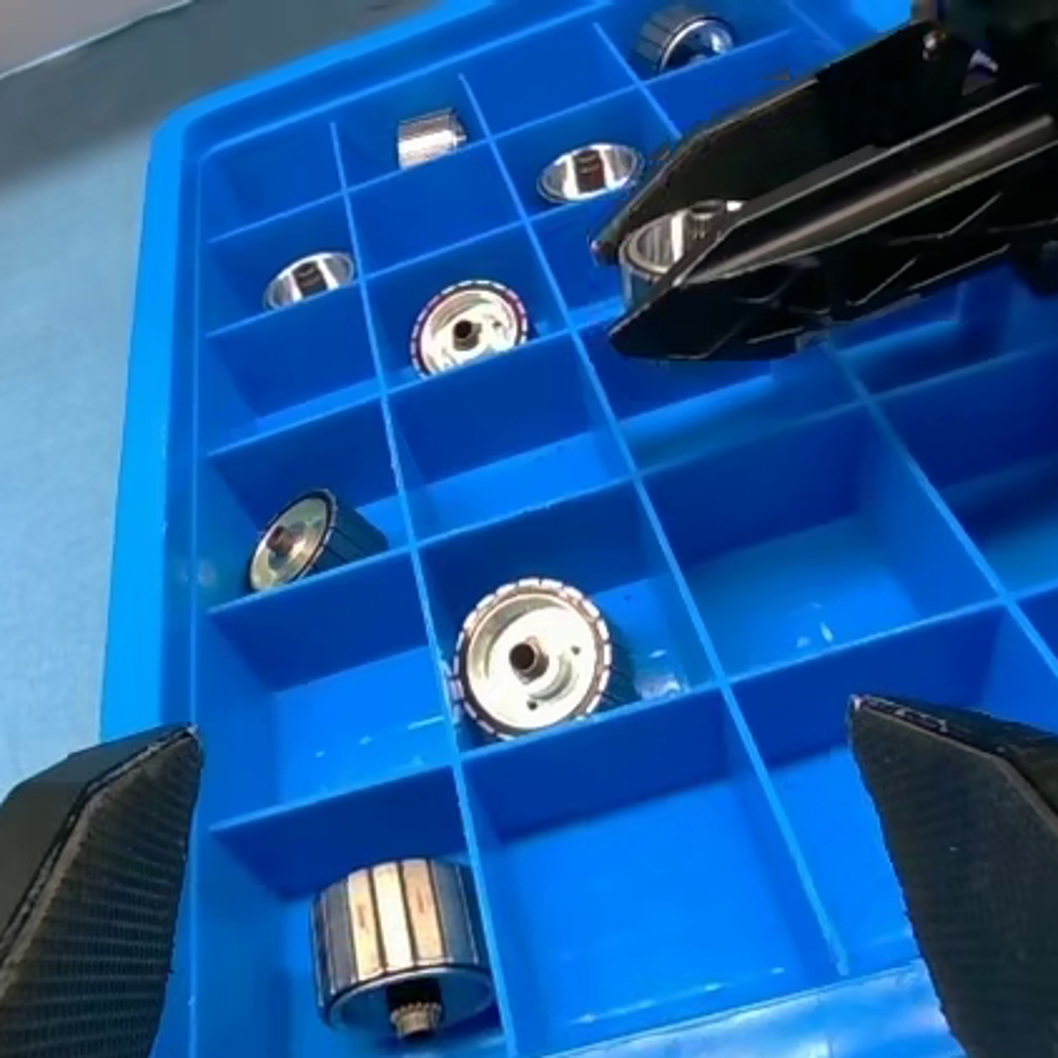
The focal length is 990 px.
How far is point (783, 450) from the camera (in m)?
0.208
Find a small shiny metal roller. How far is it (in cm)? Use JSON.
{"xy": [597, 169], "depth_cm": 28.8}
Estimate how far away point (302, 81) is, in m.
0.318
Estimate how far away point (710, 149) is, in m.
0.205
